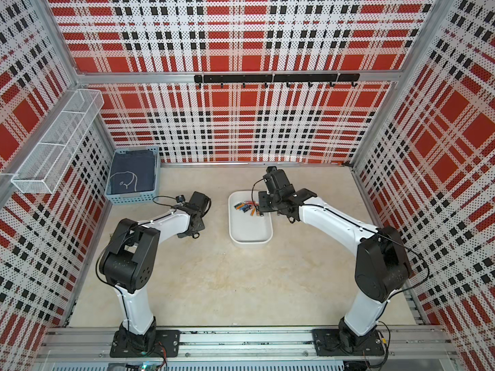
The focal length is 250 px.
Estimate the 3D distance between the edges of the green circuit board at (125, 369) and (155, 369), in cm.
11.3
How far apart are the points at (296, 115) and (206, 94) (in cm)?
39.8
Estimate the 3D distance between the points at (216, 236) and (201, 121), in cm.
50.8
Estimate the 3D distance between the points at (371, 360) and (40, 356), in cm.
97.3
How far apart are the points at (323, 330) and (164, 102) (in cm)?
100.0
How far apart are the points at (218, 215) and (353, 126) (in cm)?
72.4
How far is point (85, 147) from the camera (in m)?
1.01
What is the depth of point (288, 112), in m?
1.07
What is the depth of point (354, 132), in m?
1.14
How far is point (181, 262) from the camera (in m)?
0.92
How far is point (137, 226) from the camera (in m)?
0.55
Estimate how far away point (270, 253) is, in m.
0.95
